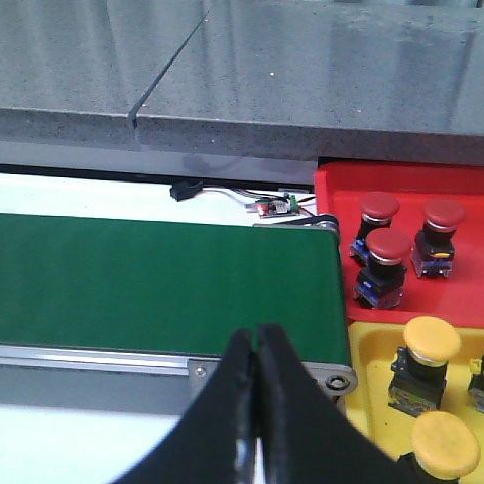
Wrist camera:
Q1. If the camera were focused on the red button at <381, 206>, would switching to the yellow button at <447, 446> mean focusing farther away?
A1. No

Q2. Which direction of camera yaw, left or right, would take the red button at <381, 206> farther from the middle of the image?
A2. Left

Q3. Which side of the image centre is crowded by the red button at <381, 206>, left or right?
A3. Right

